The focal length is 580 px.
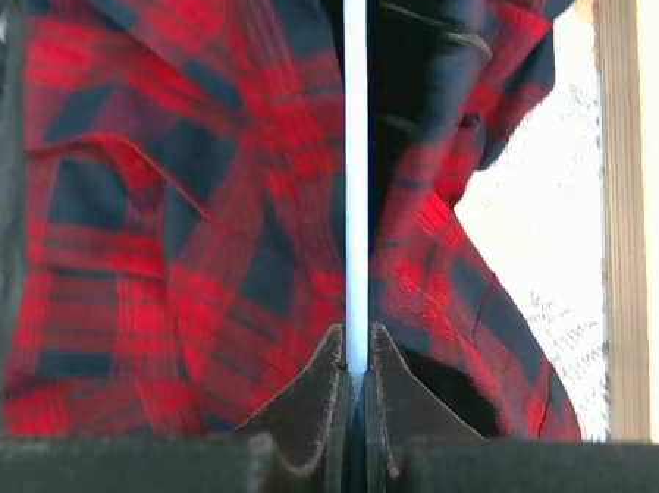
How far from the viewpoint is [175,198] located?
33.8cm

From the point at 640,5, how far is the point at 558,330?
0.207 m

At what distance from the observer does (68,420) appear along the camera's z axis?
0.342 meters

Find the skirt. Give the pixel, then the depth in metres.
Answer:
(173,200), 0.337 metres

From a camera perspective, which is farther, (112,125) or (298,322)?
(112,125)

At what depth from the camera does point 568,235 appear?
0.377 metres

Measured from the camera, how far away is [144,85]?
1.150 feet

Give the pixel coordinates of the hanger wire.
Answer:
(355, 126)

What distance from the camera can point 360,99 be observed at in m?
0.100

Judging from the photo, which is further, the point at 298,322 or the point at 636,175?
the point at 636,175

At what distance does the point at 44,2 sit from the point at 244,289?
23.1 cm

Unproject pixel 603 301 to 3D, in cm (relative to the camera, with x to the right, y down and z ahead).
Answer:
(18.3, 3.7, 37.2)

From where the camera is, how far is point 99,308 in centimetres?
34.1

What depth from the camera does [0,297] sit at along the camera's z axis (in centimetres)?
38.4

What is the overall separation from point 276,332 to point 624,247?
0.222 metres

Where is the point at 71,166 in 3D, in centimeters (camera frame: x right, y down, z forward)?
(-15.3, -4.7, 35.3)

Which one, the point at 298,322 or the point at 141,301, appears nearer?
the point at 298,322

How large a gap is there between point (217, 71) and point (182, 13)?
4.0 cm

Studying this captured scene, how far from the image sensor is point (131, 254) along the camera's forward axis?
34.4cm
